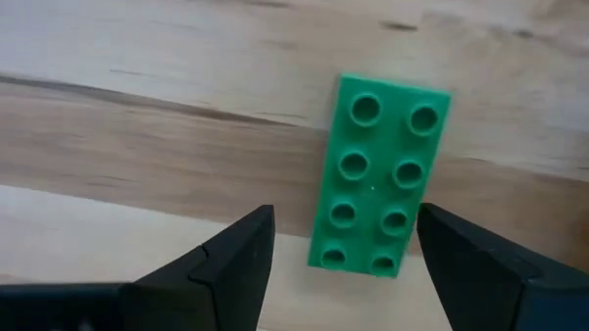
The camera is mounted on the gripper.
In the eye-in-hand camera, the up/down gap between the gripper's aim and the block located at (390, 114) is 3.6 cm up.
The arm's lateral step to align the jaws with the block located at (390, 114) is 1.1 cm right.
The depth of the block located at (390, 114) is 9.6 cm.
